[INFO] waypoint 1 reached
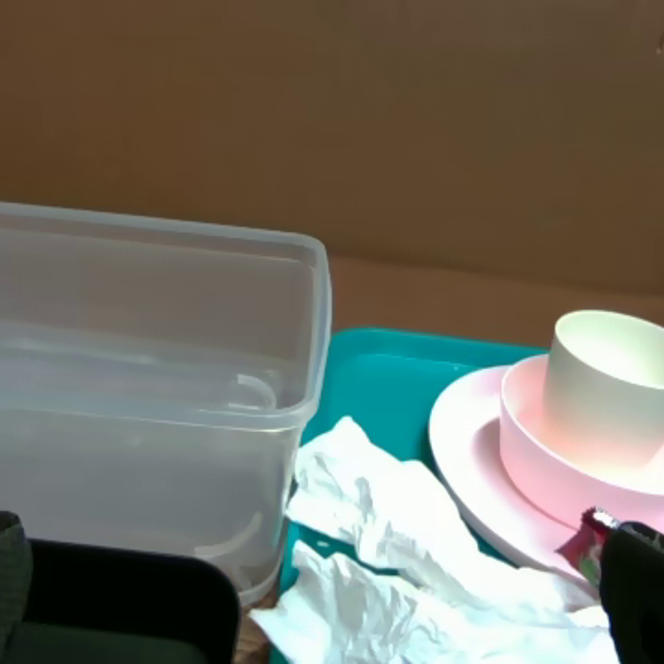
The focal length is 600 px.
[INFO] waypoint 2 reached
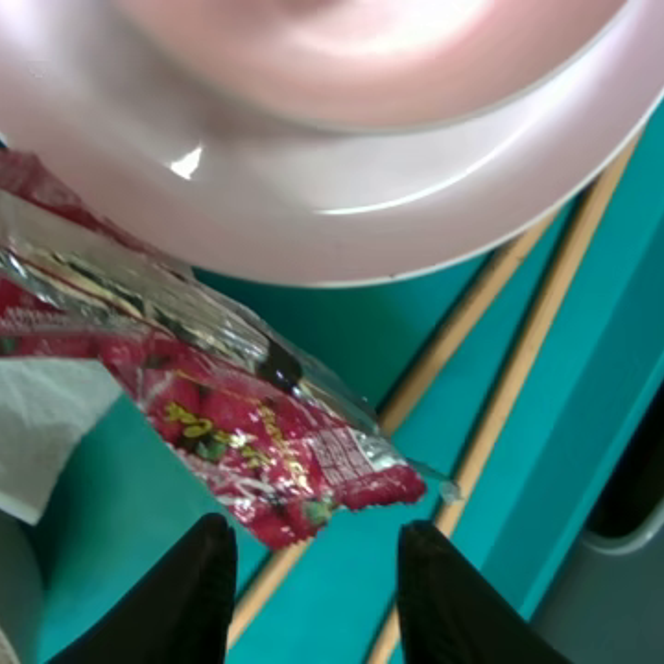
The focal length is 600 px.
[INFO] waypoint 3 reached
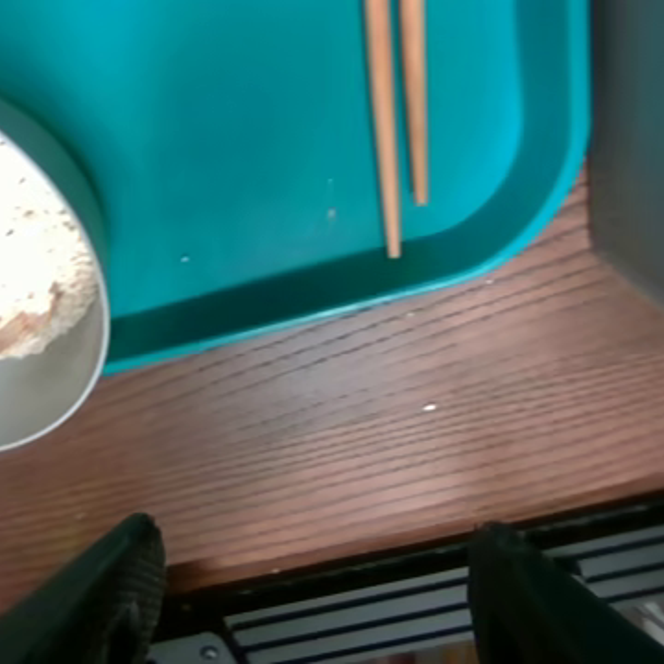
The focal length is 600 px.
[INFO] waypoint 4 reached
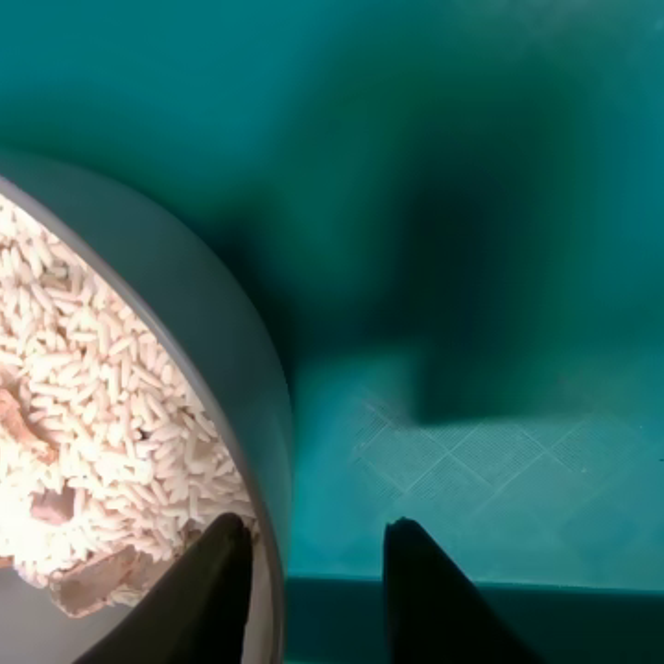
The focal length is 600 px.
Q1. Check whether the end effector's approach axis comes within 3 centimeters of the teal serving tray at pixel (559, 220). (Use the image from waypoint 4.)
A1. No.

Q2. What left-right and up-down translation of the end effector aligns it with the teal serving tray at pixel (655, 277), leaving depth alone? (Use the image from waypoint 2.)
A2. The move is 10.1 centimeters right and 0.9 centimeters up.

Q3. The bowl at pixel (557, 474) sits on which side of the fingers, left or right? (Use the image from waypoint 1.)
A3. Pretty sure it's right.

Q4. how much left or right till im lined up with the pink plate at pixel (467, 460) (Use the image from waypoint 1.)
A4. Best guess: 8.6 centimeters right.

